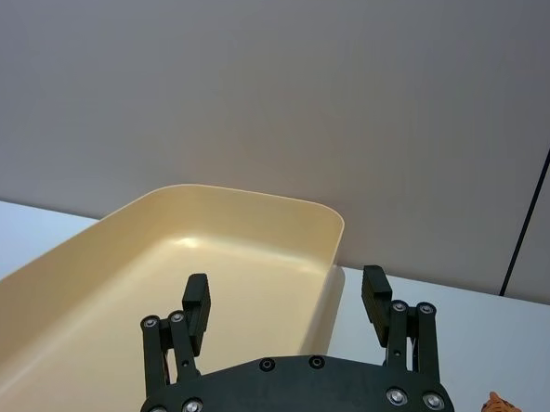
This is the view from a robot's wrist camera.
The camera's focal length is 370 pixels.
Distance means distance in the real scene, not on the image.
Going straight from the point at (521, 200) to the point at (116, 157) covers 494 mm.
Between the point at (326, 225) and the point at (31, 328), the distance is 306 mm.
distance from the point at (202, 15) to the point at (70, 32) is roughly 175 mm
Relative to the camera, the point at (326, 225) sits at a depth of 426 mm.
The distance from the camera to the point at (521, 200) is 375 mm.
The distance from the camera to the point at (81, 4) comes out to 411 mm.
